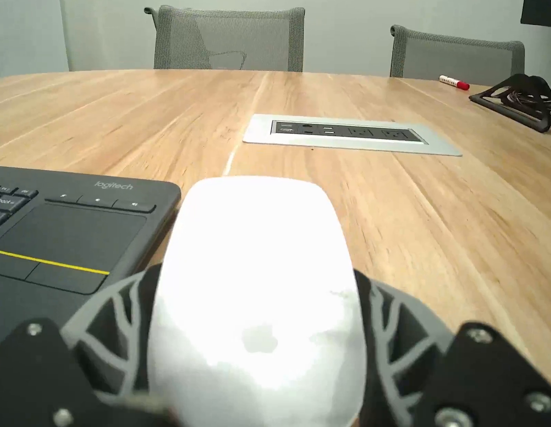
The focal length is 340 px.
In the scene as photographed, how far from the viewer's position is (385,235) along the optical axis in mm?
224

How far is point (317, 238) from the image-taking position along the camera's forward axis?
0.116m

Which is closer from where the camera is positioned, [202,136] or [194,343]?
[194,343]

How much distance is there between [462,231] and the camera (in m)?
0.231

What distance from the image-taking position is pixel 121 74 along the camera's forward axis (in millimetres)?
787

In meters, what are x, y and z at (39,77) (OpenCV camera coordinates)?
(-0.623, -0.353, 0.764)

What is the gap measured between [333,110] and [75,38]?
300.2 cm

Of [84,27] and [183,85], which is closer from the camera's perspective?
[183,85]

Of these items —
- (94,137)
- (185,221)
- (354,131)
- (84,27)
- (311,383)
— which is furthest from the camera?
(84,27)

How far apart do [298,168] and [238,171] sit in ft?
0.188

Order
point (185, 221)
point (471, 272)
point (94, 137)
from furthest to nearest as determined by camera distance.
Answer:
point (94, 137) > point (471, 272) > point (185, 221)

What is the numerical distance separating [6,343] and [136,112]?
458 millimetres

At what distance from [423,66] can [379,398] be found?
109.6cm

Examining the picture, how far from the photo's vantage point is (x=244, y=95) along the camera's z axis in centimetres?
59.5

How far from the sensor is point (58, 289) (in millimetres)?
144

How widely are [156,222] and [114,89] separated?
1.789 ft

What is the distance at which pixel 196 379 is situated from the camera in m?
0.088

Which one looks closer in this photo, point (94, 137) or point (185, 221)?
point (185, 221)

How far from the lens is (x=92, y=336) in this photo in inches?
3.05

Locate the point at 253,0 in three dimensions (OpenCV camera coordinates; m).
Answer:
(-0.158, -1.609, 2.313)

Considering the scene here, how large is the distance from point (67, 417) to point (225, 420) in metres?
0.045

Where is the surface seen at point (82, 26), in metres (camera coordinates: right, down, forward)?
(-1.634, -1.571, 2.455)

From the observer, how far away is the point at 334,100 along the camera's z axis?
58.4 cm
